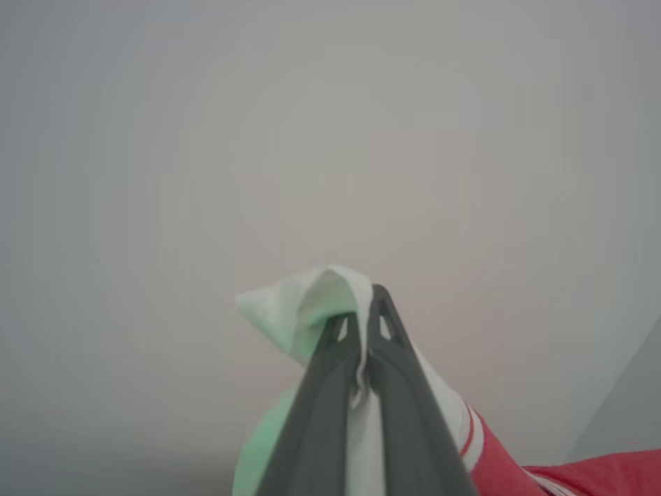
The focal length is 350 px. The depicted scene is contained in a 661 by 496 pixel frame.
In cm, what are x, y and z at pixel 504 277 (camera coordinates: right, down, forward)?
(17.8, 3.0, 34.1)

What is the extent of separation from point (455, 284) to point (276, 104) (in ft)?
0.77

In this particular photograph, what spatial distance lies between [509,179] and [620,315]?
0.23 metres

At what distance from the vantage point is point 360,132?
0.971 feet

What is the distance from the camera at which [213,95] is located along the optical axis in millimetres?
286

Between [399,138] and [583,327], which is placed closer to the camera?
[399,138]

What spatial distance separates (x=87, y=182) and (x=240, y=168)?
13.0cm

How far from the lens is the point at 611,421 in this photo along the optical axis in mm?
419

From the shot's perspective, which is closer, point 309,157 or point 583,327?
point 309,157

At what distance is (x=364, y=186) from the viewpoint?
0.31 metres

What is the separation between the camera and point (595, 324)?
36.6 centimetres

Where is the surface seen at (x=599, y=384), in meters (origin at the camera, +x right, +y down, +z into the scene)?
(0.333, 0.171, 0.397)

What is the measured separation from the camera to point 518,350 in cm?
36.5

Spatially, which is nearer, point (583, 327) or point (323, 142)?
point (323, 142)

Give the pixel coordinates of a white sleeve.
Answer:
(296,310)

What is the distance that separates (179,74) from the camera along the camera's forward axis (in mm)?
287

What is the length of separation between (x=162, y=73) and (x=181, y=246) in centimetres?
14.5

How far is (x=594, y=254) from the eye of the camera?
0.35 m
